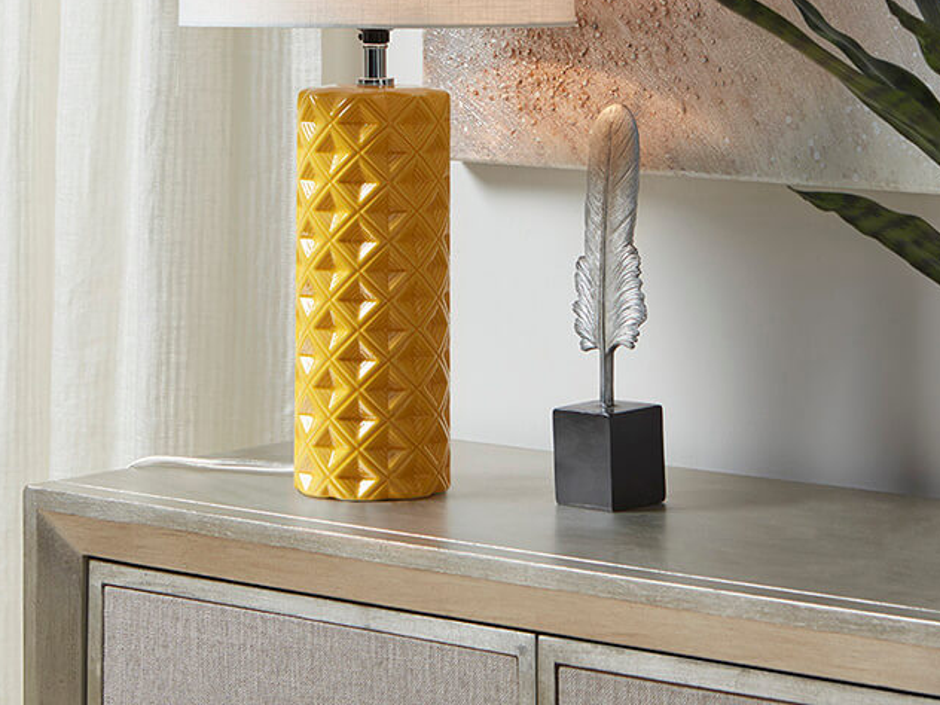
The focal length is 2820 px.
[request] What's the camera depth reading for the feather sculpture?
[reply] 2.4 meters.
